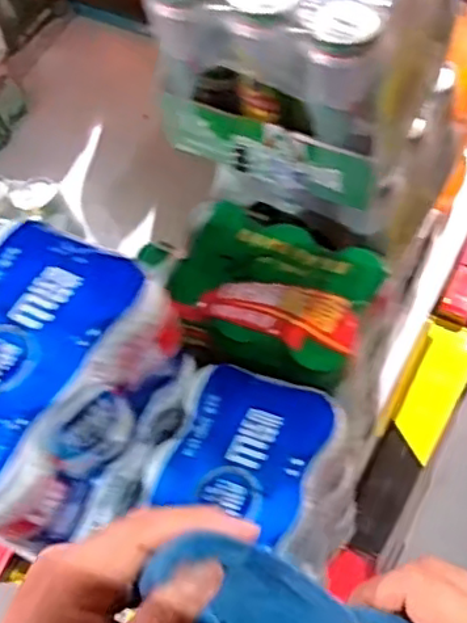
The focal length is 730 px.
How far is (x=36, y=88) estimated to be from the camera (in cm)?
133.9

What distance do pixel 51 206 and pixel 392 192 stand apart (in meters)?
0.549

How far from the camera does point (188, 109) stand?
64.3cm

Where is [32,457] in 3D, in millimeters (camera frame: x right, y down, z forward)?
(-119, 89, 460)

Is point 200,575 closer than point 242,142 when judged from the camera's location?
Yes

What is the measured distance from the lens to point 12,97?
4.153ft

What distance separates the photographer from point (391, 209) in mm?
696

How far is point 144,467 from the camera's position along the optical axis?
0.565 meters

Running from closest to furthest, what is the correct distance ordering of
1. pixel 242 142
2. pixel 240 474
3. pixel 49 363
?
pixel 49 363 < pixel 240 474 < pixel 242 142

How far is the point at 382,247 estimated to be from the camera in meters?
0.728

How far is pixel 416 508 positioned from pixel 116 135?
1.068 m

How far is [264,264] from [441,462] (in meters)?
1.259

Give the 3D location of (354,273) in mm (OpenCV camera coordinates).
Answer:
(102, -31, 606)

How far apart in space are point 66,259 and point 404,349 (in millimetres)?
565

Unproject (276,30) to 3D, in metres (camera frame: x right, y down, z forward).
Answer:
(0.033, -0.205, 0.546)

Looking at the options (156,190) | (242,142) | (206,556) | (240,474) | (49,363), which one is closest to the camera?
(206,556)

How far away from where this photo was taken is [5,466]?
1.477 ft

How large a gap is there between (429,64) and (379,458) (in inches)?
28.68

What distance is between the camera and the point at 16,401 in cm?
47.5

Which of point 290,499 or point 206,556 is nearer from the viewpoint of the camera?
point 206,556

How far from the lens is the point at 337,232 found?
28.55 inches

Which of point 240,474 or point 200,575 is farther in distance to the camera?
point 240,474

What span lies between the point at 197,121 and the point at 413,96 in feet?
0.631
